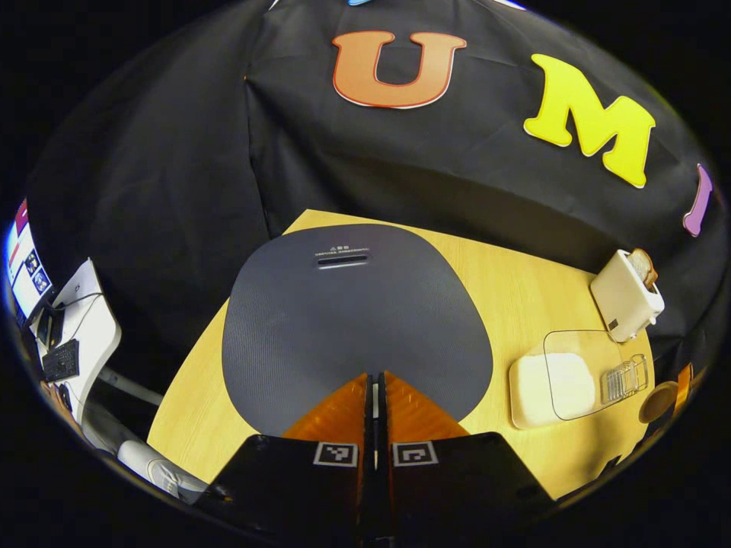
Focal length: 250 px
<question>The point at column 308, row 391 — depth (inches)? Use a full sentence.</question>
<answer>The depth of the point at column 308, row 391 is 5.3 in.</answer>
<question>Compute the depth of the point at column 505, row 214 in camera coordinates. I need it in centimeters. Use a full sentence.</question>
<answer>Seen from the camera, the point at column 505, row 214 lies at a depth of 48.9 cm.</answer>
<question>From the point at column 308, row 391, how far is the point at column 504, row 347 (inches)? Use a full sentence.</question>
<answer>A string stretched from the point at column 308, row 391 to the point at column 504, row 347 would measure 13.8 in.</answer>
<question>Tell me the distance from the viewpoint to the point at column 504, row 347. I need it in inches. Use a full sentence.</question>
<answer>In this image, the depth of the point at column 504, row 347 is roughly 13.6 in.</answer>
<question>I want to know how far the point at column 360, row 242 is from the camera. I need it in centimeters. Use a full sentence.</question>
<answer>The range from the camera to the point at column 360, row 242 is 24.6 cm.</answer>
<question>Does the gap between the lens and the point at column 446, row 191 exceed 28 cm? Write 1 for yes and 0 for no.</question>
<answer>1</answer>
